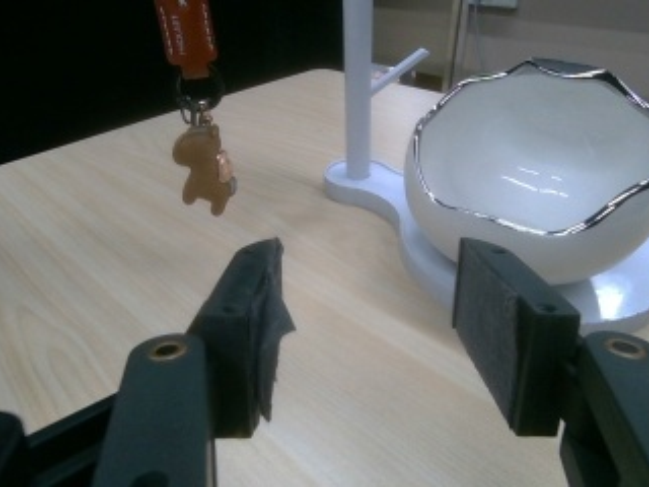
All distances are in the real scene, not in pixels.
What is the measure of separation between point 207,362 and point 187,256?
25.2 cm

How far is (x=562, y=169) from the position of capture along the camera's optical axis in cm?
27.3

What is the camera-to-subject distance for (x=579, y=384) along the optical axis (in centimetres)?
6.8

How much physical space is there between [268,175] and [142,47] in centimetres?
33.1

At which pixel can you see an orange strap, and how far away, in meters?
(183, 33), 0.216 meters

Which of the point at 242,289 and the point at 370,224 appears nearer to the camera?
the point at 242,289

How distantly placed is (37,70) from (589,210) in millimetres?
581

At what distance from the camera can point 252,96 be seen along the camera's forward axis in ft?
1.949

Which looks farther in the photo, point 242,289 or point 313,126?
point 313,126

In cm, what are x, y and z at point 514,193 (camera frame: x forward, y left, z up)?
(28.1, -12.2, 3.2)

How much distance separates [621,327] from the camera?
23.4 cm

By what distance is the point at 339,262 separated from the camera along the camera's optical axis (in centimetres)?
29.7

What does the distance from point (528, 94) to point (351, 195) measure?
146 millimetres

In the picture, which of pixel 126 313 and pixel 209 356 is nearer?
pixel 209 356

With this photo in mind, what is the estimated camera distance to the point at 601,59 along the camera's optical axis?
55.60 inches

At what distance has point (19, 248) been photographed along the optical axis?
32.1 centimetres

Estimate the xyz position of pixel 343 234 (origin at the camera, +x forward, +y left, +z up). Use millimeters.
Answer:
(324, -14, 7)

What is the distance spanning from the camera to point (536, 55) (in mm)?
1519

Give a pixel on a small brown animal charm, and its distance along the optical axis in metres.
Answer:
[205,171], 0.247 metres
